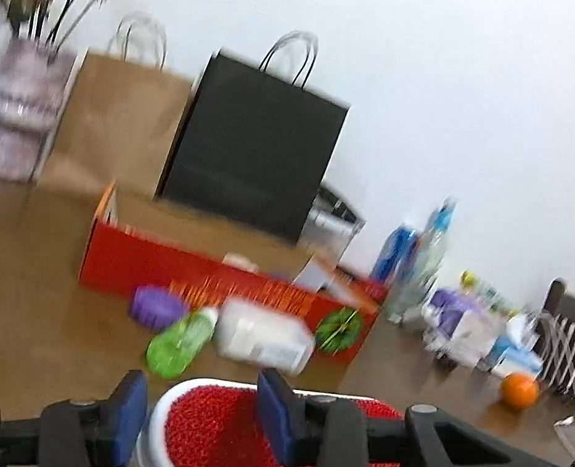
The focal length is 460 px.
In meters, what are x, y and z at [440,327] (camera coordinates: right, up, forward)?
(0.285, -0.165, 0.801)

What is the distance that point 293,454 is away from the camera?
3.91 inches

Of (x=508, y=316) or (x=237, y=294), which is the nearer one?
(x=237, y=294)

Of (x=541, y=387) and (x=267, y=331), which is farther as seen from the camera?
(x=541, y=387)

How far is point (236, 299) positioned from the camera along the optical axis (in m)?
0.451

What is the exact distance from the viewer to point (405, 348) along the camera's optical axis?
2.322 feet

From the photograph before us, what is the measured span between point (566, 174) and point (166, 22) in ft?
3.557

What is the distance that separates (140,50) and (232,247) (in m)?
0.415

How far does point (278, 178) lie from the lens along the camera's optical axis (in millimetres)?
792

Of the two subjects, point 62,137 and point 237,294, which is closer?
point 237,294

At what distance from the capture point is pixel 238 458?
0.432 feet

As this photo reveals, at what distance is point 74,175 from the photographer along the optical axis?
72.7cm

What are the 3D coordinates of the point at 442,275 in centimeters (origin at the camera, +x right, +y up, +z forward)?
(38.1, -9.4, 107.6)

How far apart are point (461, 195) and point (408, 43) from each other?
14.42 inches

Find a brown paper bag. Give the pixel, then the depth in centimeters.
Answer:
[121, 128], 73.9 centimeters

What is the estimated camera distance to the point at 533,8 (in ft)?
3.204

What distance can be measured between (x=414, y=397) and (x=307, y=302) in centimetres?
18.4

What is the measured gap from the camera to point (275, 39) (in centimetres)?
83.8
